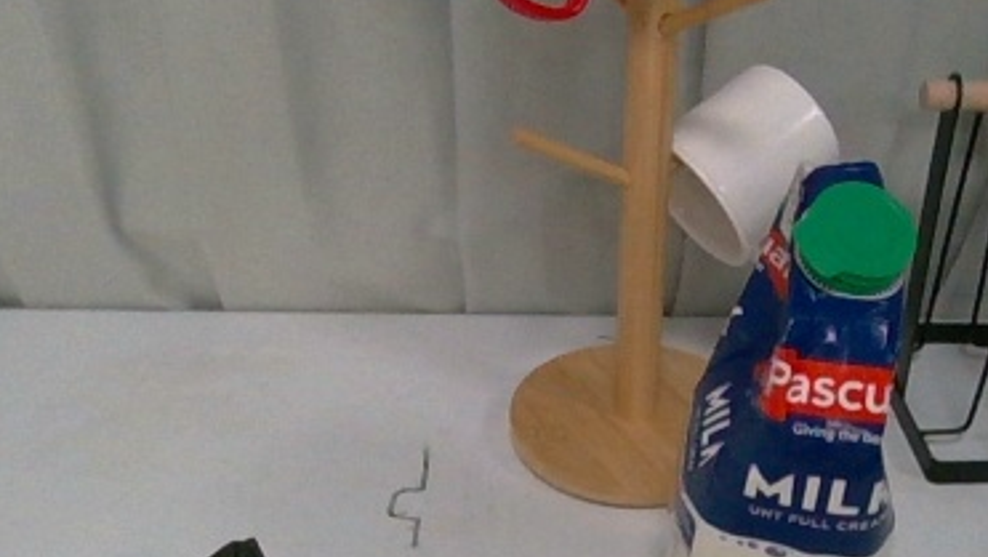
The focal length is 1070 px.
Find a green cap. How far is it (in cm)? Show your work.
Location: (858, 233)
Opposite edges: (815, 199), (896, 280)
Apparent size = √((896 - 815)² + (280 - 199)²) = 115 px
True size ≈ 3.1 cm
Distance = focal length × true size / apparent size = 1070 × 3.1 / 115 = 28.8 cm
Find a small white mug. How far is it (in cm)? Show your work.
Location: (744, 139)
Opposite edges: (682, 227), (802, 88)
Apparent size = √((802 - 682)² + (227 - 88)²) = 184 px
True size ≈ 8.6 cm
Distance = focal length × true size / apparent size = 1070 × 8.6 / 184 = 50.0 cm
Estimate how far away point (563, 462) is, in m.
0.502
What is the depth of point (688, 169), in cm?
46.9
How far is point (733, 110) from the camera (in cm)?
47.5
